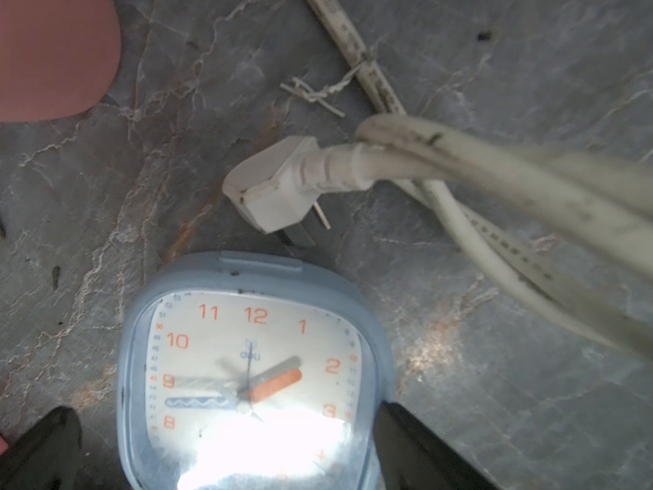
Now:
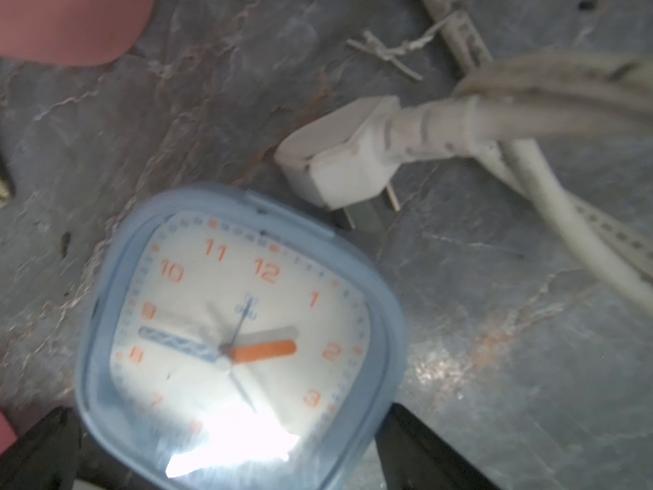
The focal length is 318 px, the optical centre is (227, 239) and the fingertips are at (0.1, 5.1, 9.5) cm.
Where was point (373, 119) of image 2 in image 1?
[293, 158]
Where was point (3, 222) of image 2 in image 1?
out of view
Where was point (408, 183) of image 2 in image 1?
[356, 196]
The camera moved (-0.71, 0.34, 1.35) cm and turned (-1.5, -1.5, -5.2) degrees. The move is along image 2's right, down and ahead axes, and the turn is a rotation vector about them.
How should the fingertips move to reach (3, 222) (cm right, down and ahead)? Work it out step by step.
Match in image 1: out of view, so can't triangulate
Estimated depth: about 14.3 cm
Right of the camera = (x - centre x) * depth / focal length = (3 - 227) * 14.3 / 318 = -10.1 cm
Down from the camera = (y - centre y) * depth / focal length = (222 - 239) * 14.3 / 318 = -0.8 cm
Offset = (right, down, depth) - fingertips = (-10.1, -0.8, 14.3) - (0.1, 5.1, 9.5) = (-10.2, -5.9, 4.8) cm
Between the fingers? no
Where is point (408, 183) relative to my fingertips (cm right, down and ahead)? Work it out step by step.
Match in image 1: (356, 196)
Lens distortion: small
With the camera's turn undone = (356, 196) rotated by (1.5, 1.5, 5.2) degrees = (370, 199)
Disparity in x = 370 - 408 = -38 px
Pixels from centre = 370 - 227 = 143 px
Depth = (focal length * move right - pixels from centre * move ahead) / disparity = (318 * (-0.71) - 143 * 1.35) / (-38) = (-225.78 - 193.05) / (-38) = -418.83 / (-38) = 11.0 cm
Right of the camera = (x - centre x) * depth / focal length = (408 - 227) * 11.0 / 318 = 6.3 cm
Down from the camera = (y - centre y) * depth / focal length = (183 - 239) * 11.0 / 318 = -1.9 cm
Offset = (right, down, depth) - fingertips = (6.3, -1.9, 11.0) - (0.1, 5.1, 9.5) = (6.2, -7.0, 1.5) cm
Between the fingers? no
